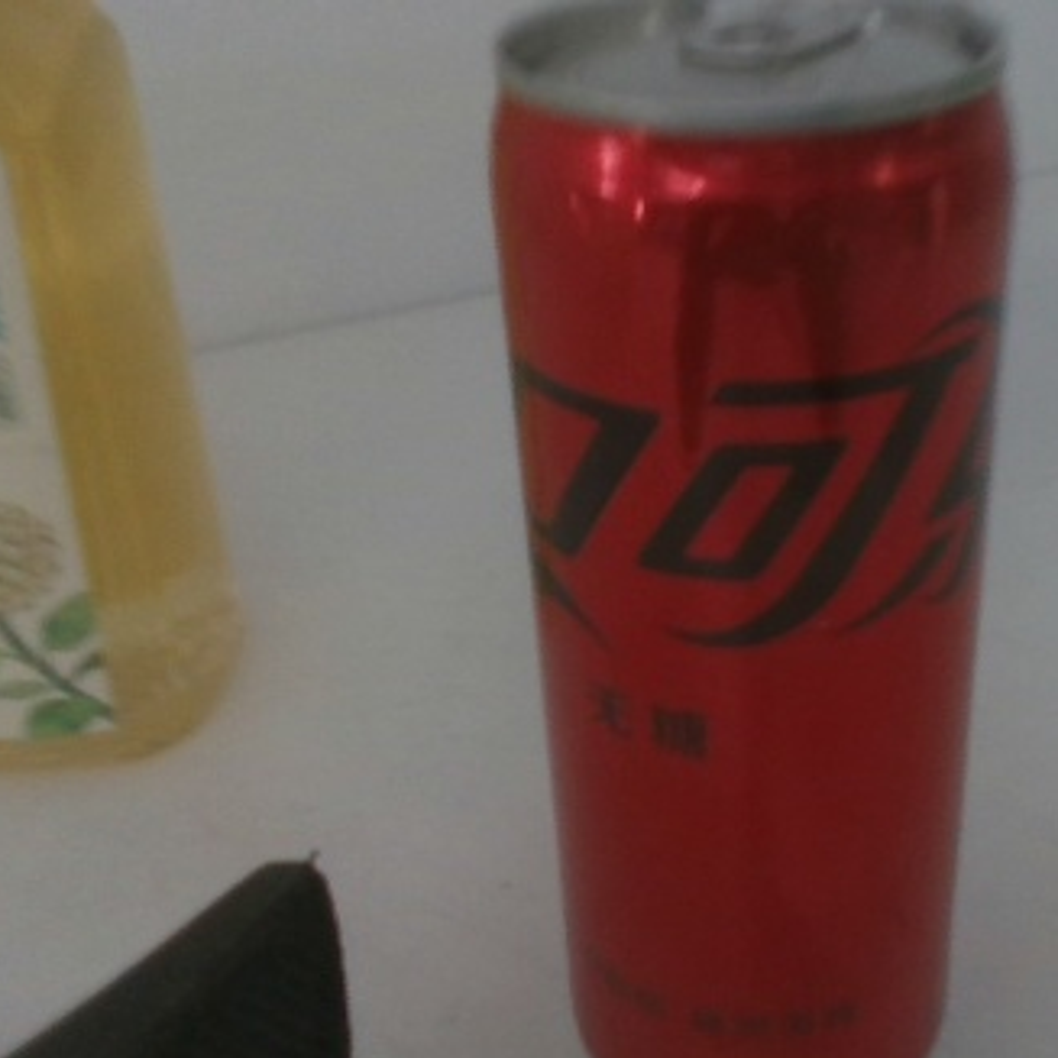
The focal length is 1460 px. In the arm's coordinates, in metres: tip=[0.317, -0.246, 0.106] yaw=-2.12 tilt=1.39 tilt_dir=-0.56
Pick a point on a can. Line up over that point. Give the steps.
Can: at (752, 551)
Going straight down, the gripper lands: below the image
Gap right in the image ≈ -0.003 m
Gap up in the image ≈ 0.044 m
Image right, in the arm's axes = (cos(yaw), sin(yaw)) = (cos(-2.12), sin(-2.12)) = (-0.522, -0.853)
Image up, in the arm's axes = (-sin(yaw), cos(yaw)) = (0.853, -0.522)
Move = gap right · image right + gap up · image up = -0.003 · (-0.522, -0.853) + 0.044 · (0.853, -0.522) = (0.039, -0.020) m
Goal = tip + move = (0.317, -0.246) + (0.039, -0.020) = (0.356, -0.266) m
Distance to move = √(0.039² + (-0.020)²) = 0.044 m
Lined up to begin with (within 0.02 m)? 0.044 ≥ 0.02, so no
